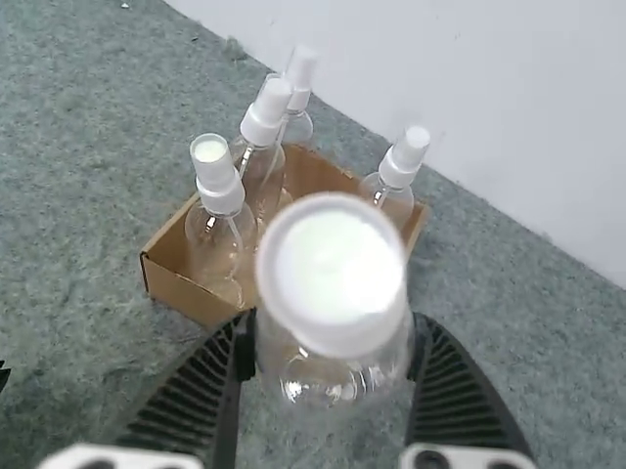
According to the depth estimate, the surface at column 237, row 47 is 0.505 meters from the camera.
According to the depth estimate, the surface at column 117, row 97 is 0.419 meters from the camera.
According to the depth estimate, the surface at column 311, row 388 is 0.116 meters from the camera.
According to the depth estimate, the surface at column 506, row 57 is 0.356 meters from the camera.
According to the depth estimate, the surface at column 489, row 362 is 0.323 meters from the camera.
